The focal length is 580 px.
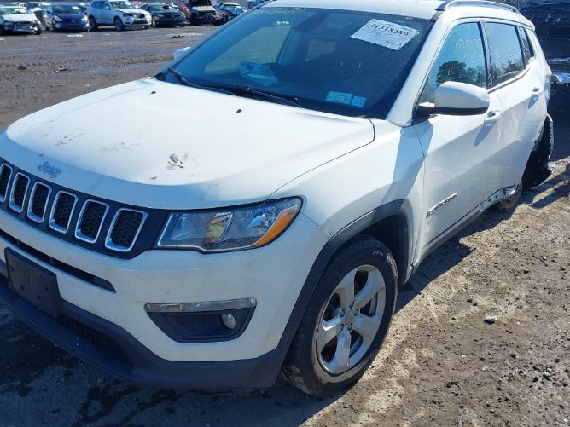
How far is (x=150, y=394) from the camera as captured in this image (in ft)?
9.62

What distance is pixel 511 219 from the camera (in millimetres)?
5281

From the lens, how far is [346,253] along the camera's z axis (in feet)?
8.58

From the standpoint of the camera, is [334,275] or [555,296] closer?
[334,275]

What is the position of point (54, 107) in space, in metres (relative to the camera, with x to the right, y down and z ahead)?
(-1.32, -0.60, 3.28)

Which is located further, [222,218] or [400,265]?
[400,265]

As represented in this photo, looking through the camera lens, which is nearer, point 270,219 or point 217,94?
point 270,219

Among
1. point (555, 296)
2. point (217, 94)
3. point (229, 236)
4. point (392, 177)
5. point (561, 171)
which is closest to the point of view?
point (229, 236)

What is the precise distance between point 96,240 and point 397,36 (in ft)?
6.99

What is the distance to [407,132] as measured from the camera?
119 inches

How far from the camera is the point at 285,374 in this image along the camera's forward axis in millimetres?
2687

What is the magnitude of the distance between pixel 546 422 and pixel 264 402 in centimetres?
137

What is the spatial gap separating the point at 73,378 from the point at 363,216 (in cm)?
170

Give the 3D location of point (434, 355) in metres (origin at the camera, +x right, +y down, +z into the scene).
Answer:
(0.85, 0.81, 3.32)

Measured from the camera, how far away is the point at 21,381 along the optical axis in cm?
296

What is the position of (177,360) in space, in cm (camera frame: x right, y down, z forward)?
(-43, 59, 234)

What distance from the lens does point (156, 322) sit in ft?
7.50

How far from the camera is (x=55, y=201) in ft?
7.99

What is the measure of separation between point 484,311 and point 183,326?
224 cm

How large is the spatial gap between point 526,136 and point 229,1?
48147 millimetres

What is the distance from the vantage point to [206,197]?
2.26 m

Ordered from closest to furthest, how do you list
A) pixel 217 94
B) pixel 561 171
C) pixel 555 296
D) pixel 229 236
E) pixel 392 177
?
pixel 229 236 < pixel 392 177 < pixel 217 94 < pixel 555 296 < pixel 561 171

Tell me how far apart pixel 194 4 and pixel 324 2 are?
3554 centimetres
